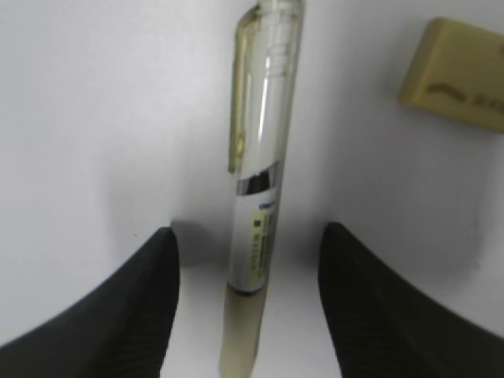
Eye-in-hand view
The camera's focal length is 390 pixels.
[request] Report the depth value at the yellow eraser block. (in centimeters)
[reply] Approximately 8.9 cm.
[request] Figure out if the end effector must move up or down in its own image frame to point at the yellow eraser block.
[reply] Up, in its own frame.
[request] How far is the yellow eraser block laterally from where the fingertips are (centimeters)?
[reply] For the yellow eraser block: 4.6 cm to the right.
